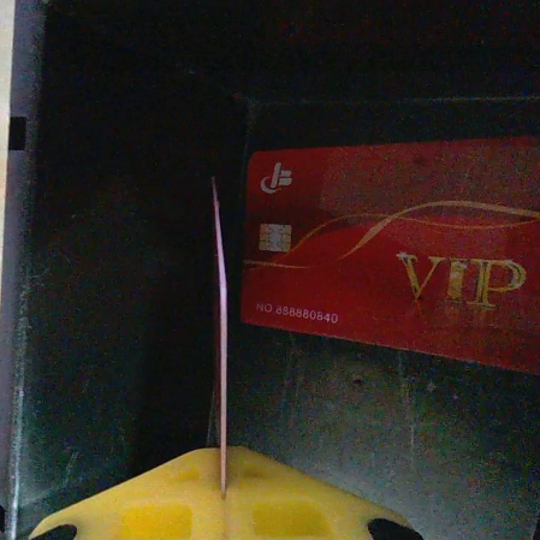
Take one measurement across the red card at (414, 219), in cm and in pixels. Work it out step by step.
Real span: about 5.4 cm
Endpoints: (395, 347), (426, 142)
Span in pixels = sqrt((426 - 395)^2 + (347 - 142)^2) = 207 px
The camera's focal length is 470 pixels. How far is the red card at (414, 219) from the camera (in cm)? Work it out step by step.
Depth = focal length * real span / span in pixels = 470 * 5.4 / 207 = 12.3 cm
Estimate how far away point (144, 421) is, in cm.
14.0
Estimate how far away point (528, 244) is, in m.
0.107
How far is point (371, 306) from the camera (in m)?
0.129
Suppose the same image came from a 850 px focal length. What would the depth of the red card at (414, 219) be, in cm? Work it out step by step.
Depth = focal length * real span / span in pixels = 850 * 5.4 / 207 = 22.2 cm
